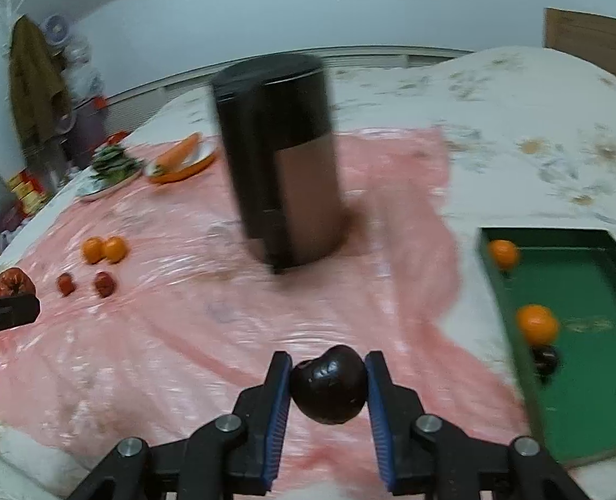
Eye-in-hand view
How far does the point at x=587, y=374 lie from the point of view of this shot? around 8.3 in
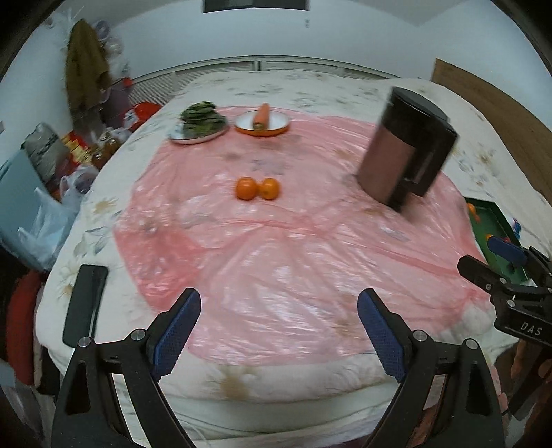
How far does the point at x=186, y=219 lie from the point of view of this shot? around 13.7 in
